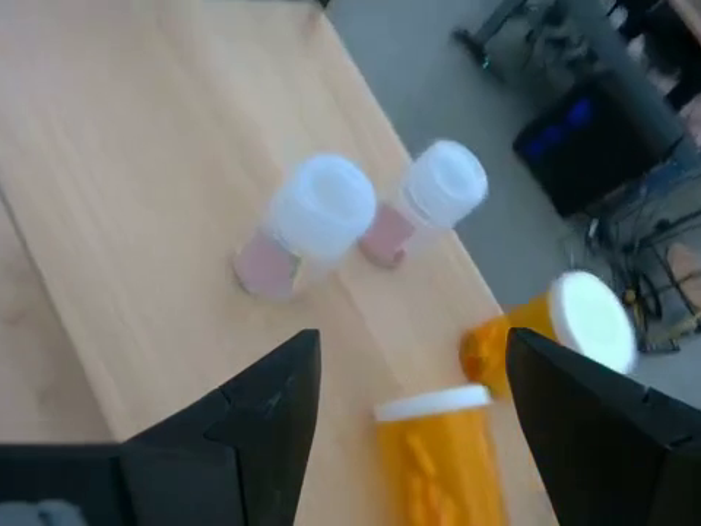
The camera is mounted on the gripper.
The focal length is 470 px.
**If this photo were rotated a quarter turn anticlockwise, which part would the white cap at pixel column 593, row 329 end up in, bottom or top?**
Top.

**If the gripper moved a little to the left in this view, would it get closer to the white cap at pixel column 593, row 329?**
No.

